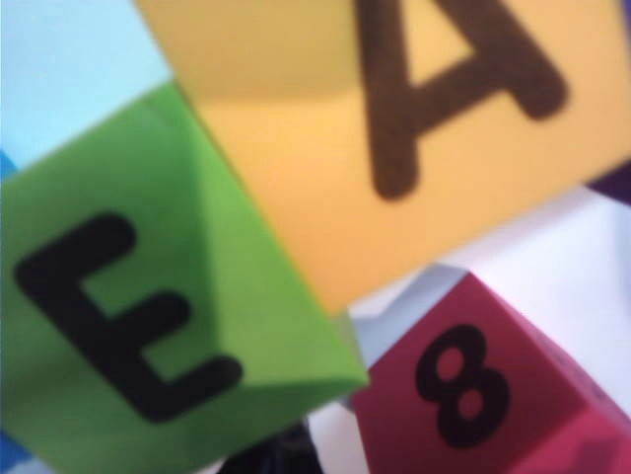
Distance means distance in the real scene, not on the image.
**Tell me the distance between pixel 561,416 and pixel 566,276.**
5.9 cm.

**Answer this for the image: pixel 100,347 closer to the camera than pixel 566,276?**
Yes.

**Distance of pixel 315,362 relative to pixel 64,63?**
8.0 cm.

**camera to pixel 561,416 distance pls**
8.1 cm.

**Estimate depth: pixel 177,459.**
7.1 cm.

